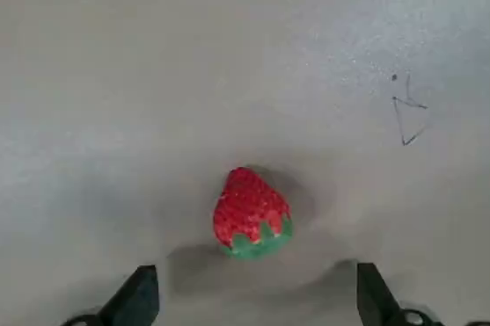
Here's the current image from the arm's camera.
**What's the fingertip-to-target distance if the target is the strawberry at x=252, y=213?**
From the fingertips, the distance to the strawberry at x=252, y=213 comes to 0.037 metres.

